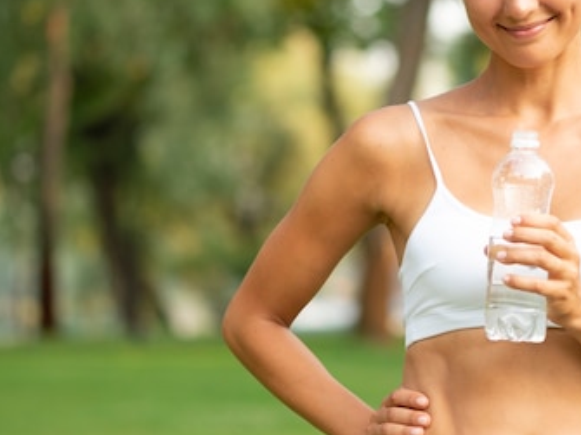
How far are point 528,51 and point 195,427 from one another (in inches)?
505

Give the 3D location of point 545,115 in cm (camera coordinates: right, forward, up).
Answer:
(39, 288, 15)

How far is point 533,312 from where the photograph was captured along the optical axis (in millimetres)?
2595

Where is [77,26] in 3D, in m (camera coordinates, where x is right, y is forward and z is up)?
(-2.93, 26.26, 2.62)

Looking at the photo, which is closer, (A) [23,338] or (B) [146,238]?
(A) [23,338]

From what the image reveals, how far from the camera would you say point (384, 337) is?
2879 cm

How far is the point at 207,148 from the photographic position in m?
30.7

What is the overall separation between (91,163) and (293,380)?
3421 cm

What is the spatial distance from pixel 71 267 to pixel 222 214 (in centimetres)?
1188

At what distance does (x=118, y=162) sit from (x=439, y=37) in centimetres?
862

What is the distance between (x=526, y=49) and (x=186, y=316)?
6000 cm

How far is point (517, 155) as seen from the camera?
2684 millimetres

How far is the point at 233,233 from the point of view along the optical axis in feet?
153

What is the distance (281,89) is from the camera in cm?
4683

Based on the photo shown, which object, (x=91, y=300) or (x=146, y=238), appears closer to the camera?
(x=146, y=238)

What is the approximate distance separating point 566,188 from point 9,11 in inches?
661

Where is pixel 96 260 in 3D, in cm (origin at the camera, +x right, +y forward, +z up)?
(-526, 5200, -117)

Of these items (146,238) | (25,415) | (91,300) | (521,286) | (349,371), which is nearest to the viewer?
(521,286)

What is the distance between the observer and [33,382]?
20640mm

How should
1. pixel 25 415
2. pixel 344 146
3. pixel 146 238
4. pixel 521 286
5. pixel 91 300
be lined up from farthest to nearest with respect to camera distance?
pixel 91 300 → pixel 146 238 → pixel 25 415 → pixel 344 146 → pixel 521 286

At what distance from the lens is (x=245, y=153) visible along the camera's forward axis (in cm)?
4555

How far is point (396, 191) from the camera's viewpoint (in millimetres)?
2872

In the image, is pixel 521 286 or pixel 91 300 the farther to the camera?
pixel 91 300
